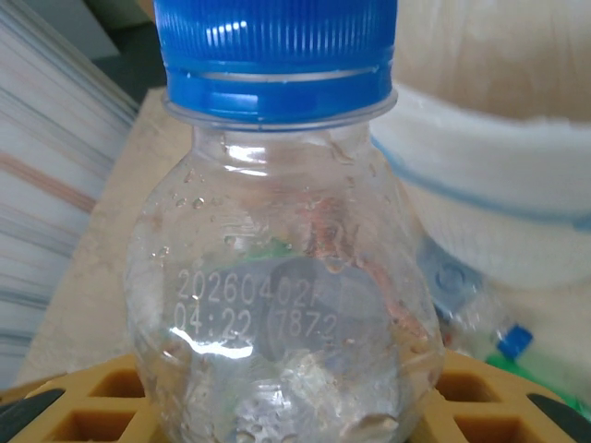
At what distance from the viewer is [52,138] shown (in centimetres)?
74.2

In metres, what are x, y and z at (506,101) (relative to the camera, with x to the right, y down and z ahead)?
(0.249, -0.138, 0.421)

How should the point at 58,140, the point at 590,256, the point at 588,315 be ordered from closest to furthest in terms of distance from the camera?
1. the point at 590,256
2. the point at 588,315
3. the point at 58,140

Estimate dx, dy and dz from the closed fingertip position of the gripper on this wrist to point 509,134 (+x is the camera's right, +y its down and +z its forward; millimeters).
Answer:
(88, -69, 54)

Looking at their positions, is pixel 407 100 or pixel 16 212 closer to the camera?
pixel 407 100

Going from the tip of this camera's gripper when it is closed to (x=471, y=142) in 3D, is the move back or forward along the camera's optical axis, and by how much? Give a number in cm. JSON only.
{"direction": "forward", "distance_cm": 6.7}

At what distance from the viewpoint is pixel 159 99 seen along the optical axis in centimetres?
83.2

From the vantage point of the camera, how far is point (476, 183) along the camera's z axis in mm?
186

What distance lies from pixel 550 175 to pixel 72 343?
720 mm

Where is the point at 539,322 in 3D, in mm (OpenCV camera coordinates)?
(250, 105, 365)

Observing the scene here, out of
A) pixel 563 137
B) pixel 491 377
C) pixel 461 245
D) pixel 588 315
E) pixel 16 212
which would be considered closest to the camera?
pixel 491 377

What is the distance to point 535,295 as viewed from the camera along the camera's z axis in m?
0.38

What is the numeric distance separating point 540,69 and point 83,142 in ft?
2.75

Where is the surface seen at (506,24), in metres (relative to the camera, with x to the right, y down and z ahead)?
(0.203, -0.186, 0.344)

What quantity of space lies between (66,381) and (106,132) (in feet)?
2.96

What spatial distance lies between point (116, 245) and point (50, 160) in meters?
0.25

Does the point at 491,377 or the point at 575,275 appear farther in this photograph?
the point at 575,275

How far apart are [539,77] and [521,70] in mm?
20

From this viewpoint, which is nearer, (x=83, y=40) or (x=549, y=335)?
(x=549, y=335)

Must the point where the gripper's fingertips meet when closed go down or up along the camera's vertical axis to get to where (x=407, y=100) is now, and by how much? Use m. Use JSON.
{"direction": "up", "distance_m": 0.092}

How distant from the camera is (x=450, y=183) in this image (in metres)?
0.20

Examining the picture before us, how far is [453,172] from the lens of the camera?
0.611 feet

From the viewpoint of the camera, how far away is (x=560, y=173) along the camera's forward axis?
0.501 feet

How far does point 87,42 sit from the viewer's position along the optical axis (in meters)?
2.84

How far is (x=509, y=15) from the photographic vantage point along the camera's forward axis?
1.104ft

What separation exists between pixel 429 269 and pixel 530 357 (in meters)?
0.13

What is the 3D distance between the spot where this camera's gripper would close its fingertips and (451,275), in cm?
31.8
